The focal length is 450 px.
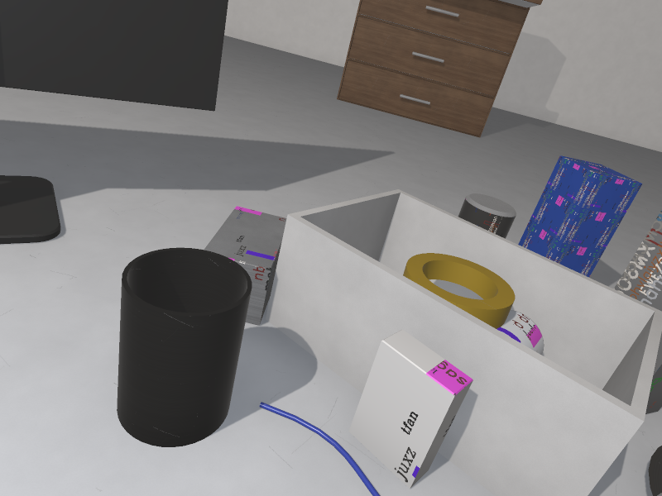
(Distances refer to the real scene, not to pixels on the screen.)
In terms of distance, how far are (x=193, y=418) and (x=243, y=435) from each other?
0.153 feet

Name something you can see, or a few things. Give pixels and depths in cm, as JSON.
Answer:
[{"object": "box", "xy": [578, 213], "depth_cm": 57.4}, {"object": "mug", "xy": [178, 347], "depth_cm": 27.5}]

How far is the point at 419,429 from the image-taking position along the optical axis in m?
0.314

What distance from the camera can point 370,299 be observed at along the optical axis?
377mm

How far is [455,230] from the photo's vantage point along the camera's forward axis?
1.713 ft

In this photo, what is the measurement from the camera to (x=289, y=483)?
0.312 metres

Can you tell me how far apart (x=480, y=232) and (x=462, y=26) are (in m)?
1.526

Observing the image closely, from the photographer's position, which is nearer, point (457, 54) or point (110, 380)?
point (110, 380)

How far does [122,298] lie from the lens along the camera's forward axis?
283mm

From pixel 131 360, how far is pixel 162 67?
1.285 feet

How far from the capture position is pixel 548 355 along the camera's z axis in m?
0.487

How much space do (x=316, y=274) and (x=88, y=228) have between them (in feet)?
1.021

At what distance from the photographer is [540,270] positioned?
1.551 ft

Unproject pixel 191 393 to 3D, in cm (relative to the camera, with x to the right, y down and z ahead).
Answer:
(-9.1, 9.5, 29.6)

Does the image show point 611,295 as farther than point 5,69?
No

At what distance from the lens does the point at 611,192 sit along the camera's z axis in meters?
0.566

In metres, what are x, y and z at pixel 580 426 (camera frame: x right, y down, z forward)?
(0.161, 0.115, 0.292)

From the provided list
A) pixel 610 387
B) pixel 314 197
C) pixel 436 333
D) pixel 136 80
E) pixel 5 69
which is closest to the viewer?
pixel 436 333
